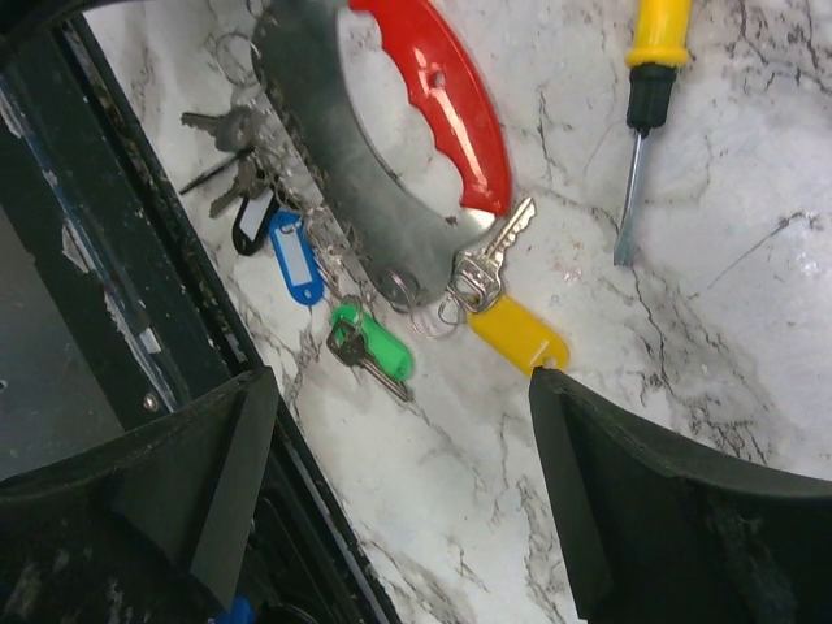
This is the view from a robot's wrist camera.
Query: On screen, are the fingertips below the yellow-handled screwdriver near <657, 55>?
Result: Yes.
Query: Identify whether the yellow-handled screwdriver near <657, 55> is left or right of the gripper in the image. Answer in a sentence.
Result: In this image, the yellow-handled screwdriver near <657, 55> sits on the gripper's right.
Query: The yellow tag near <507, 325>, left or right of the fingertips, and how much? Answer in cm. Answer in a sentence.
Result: The left/right gap between the gripper fingers and the yellow tag near <507, 325> measures 4.4 cm to the right.
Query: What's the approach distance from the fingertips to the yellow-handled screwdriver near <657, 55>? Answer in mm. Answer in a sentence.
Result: The gripper's remaining advance to be level with the yellow-handled screwdriver near <657, 55> is 84 mm.
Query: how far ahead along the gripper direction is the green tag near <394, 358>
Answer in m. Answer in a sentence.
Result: Projected onto the approach axis, the distance from the fingertips to the green tag near <394, 358> comes to 0.064 m.
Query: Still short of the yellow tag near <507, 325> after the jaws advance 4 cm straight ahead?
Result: yes
